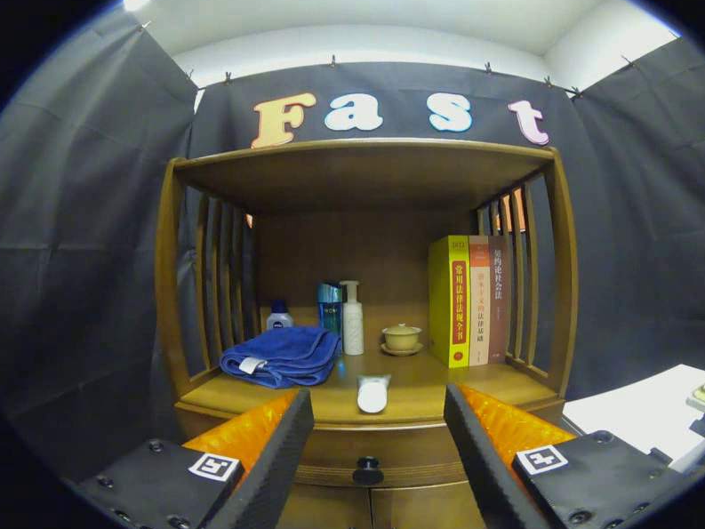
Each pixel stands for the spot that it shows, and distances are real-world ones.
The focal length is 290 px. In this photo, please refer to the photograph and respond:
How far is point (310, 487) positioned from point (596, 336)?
3.717 ft

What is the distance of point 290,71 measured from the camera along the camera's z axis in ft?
3.21

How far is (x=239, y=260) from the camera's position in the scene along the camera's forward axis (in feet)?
2.08

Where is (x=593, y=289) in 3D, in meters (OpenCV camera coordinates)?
(0.908, 0.098, 0.824)

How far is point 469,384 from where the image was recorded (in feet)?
1.36

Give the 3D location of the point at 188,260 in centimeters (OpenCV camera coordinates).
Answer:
(-66.8, -2.3, 105.7)

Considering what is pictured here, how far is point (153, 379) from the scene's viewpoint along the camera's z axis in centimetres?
78.2

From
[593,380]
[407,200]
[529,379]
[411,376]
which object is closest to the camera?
[529,379]

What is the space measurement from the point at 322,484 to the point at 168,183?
1.867ft

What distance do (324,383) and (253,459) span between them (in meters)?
0.42

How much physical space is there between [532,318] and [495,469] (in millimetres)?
444

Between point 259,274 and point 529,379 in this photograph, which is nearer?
point 529,379

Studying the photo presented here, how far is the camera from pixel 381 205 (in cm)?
68.5

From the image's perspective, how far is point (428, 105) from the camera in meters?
0.93

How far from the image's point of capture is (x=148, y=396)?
0.73 metres

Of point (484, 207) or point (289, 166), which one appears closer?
point (289, 166)

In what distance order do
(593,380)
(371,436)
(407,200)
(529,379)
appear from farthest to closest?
(593,380) → (407,200) → (529,379) → (371,436)

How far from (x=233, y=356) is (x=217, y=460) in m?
0.45

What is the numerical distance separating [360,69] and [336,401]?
1301 mm

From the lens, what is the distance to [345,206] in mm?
693

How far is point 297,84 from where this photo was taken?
97.3 cm

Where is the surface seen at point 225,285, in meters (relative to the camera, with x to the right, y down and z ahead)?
(-0.270, 0.049, 0.576)
